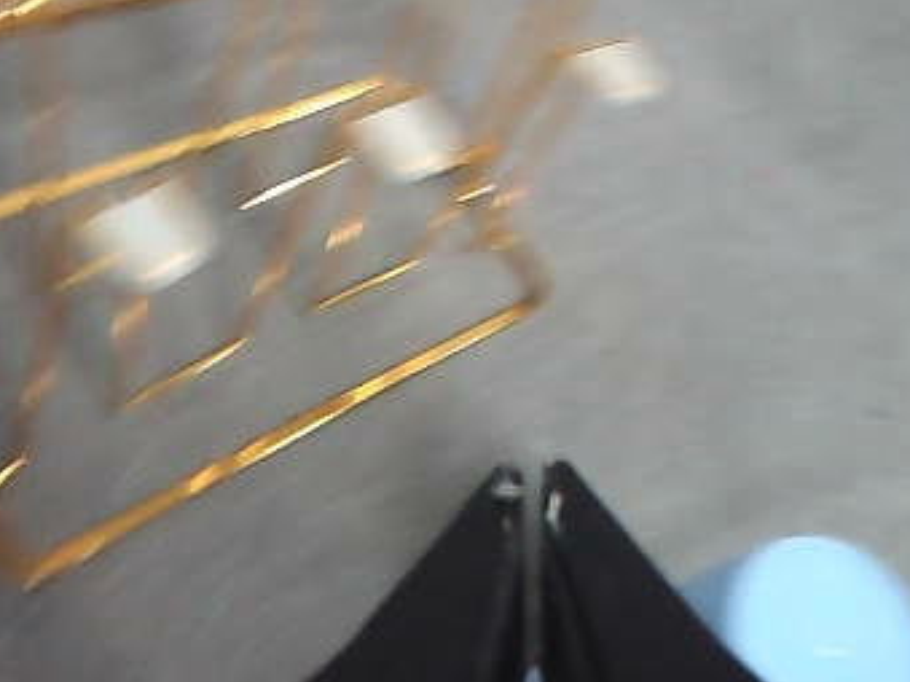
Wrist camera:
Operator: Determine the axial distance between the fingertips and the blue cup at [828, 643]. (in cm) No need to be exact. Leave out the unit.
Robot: 14
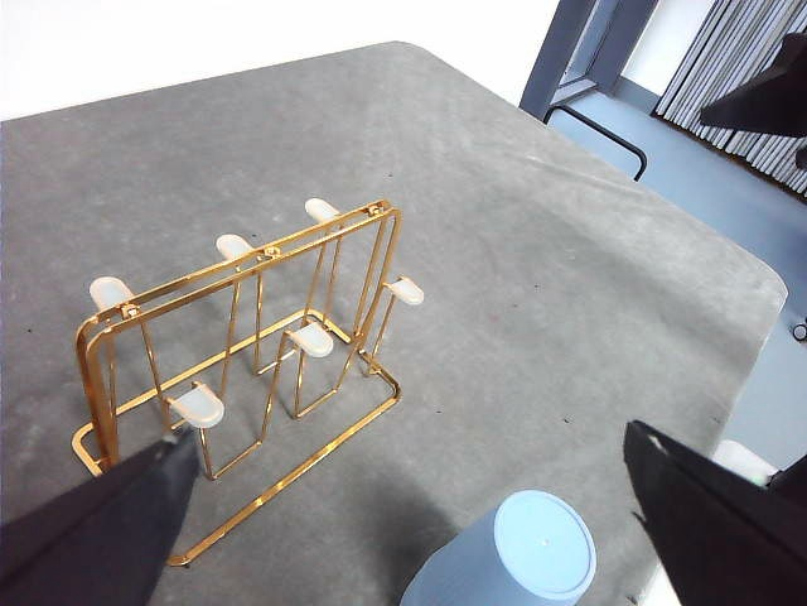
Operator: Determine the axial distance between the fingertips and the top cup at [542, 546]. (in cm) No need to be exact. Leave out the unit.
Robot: 13
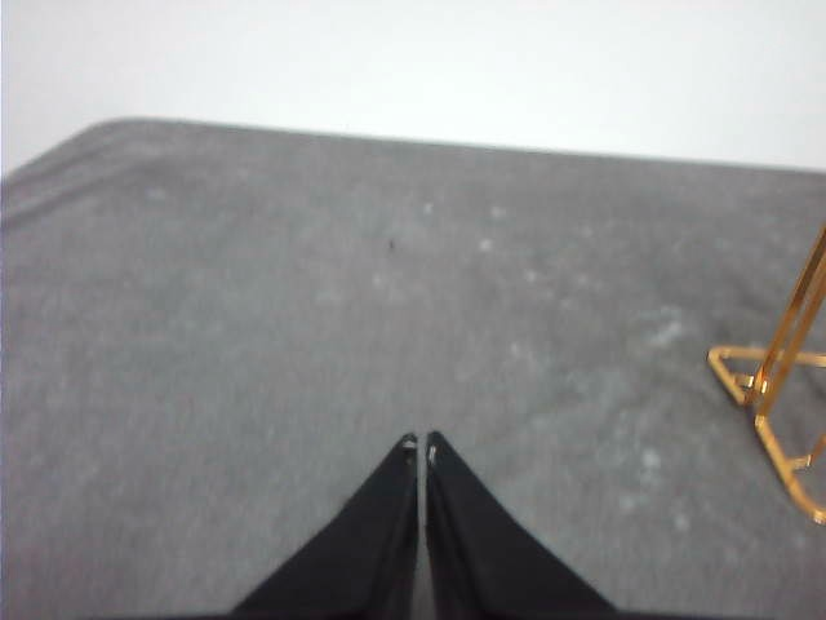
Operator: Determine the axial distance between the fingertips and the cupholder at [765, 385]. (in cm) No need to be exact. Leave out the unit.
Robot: 18
